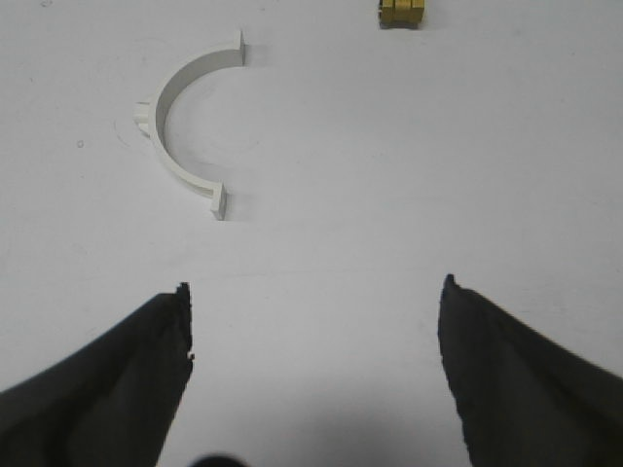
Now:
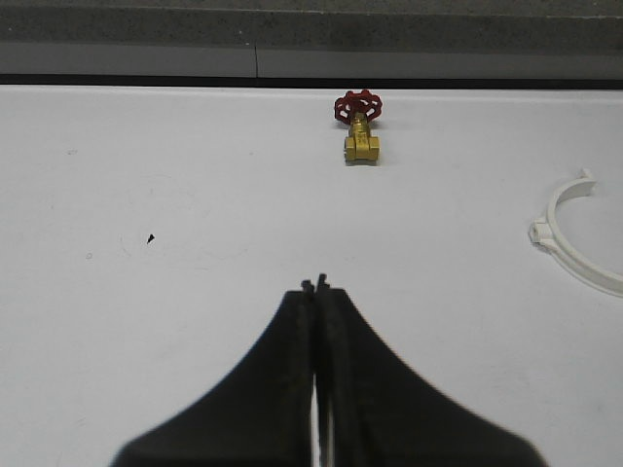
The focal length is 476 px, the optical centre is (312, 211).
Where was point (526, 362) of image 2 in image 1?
[565, 286]
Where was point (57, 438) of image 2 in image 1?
[68, 347]
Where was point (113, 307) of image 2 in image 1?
[113, 208]
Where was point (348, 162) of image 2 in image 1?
[383, 25]
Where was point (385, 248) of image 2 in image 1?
[421, 144]
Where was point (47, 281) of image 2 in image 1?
[37, 174]
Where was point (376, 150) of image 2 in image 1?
[419, 9]
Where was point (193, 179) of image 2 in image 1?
[193, 45]
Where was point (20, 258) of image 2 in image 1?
[4, 144]
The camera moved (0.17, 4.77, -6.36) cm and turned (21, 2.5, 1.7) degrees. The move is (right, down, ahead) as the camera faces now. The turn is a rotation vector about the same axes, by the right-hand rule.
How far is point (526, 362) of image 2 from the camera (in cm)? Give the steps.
In image 1: (565, 286)
Lens distortion: small
With the camera's turn undone = (565, 286) rotated by (-21, -2.5, -1.7) degrees = (576, 472)
Parallax in y = 472 − 362 = 110 px
Pixels from centre = 472 − 211 = 261 px
Depth = (focal length × move down − pixels from centre × move ahead) / parallax = (476 × 4.77 − 261 × (-6.36)) / 110 = (2270.52 − (-1659.96)) / 110 = 3930.48 / 110 = 35.7 cm
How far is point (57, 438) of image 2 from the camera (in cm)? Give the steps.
In image 1: (68, 347)
Lens distortion: small
With the camera's turn undone = (68, 347) rotated by (-21, -2.5, -1.7) degrees = (-6, 587)
Parallax in y = 587 − 438 = 149 px
Pixels from centre = 587 − 211 = 376 px
Depth = (focal length × move down − pixels from centre × move ahead) / parallax = (476 × 4.77 − 376 × (-6.36)) / 149 = (2270.52 − (-2391.36)) / 149 = 4661.88 / 149 = 31.3 cm
